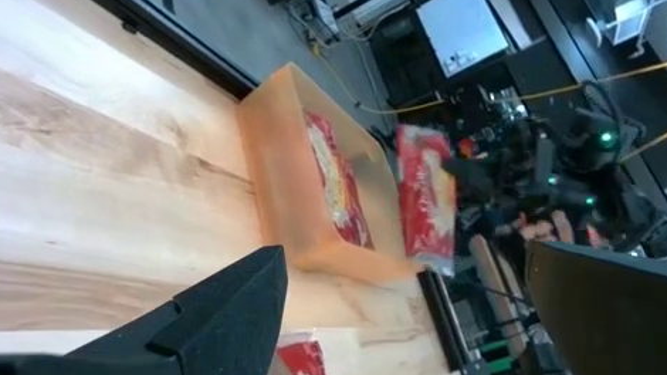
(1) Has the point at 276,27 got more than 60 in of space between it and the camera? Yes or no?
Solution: yes
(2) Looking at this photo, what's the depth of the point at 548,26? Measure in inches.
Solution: 152.6 in
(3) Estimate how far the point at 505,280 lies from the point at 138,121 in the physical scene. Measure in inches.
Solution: 82.4 in
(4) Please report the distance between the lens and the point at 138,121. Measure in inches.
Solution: 12.8 in
